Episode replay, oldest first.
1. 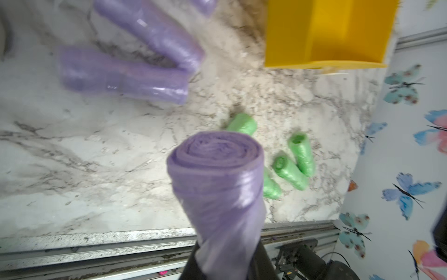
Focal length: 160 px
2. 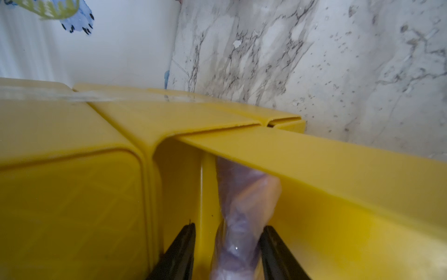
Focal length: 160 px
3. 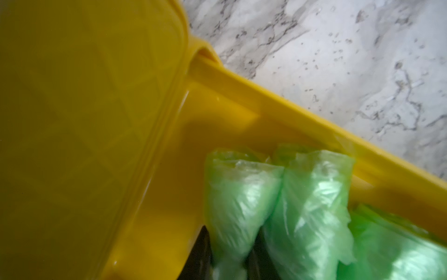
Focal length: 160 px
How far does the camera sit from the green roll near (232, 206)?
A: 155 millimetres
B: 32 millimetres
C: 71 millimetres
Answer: C
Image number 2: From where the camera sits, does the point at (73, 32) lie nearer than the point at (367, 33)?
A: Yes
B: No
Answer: B
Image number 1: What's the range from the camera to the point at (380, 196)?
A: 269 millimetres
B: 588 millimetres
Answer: B
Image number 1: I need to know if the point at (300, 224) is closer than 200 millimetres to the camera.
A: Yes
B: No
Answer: B
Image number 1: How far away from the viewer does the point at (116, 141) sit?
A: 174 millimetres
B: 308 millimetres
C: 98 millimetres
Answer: A
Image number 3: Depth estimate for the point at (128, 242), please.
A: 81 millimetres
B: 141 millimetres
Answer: B
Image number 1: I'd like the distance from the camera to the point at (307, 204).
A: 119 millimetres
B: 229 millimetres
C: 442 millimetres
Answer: C
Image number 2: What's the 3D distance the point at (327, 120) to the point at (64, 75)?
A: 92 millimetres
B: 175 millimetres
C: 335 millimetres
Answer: C
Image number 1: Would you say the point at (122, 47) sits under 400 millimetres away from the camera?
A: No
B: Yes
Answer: B
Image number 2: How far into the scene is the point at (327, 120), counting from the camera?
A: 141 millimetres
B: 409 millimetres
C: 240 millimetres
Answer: A
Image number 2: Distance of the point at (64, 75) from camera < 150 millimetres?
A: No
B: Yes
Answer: A
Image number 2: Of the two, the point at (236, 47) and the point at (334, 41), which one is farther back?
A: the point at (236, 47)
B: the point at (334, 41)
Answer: A
